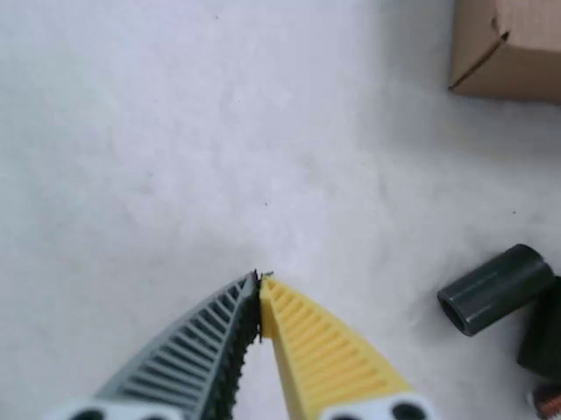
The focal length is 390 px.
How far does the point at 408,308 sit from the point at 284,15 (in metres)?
0.123

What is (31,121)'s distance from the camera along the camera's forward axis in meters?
0.154

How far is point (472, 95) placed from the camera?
151mm

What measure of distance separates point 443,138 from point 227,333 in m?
0.111

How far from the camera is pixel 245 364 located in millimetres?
146

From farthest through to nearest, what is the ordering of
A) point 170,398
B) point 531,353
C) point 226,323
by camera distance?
point 531,353 → point 226,323 → point 170,398

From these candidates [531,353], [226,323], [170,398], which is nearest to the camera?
[170,398]

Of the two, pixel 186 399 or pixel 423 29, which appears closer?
pixel 186 399

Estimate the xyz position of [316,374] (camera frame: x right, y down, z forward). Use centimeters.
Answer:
(0.8, 3.6, 8.7)

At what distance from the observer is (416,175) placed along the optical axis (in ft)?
0.496

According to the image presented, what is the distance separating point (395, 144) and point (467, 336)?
0.076m

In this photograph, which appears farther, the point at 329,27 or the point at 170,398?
the point at 329,27

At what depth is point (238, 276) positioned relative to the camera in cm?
14.8

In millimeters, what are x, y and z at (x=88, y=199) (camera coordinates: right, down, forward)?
(-74, -4, 151)

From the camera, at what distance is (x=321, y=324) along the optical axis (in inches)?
4.06

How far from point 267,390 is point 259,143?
0.303ft

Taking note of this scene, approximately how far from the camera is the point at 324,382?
0.085m

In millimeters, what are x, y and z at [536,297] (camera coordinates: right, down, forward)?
(88, 30, 137)

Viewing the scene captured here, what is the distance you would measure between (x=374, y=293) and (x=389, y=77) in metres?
0.083

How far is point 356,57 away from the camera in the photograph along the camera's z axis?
155 millimetres

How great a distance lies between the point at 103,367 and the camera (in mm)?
146

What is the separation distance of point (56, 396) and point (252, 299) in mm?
90

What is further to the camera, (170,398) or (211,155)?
(211,155)
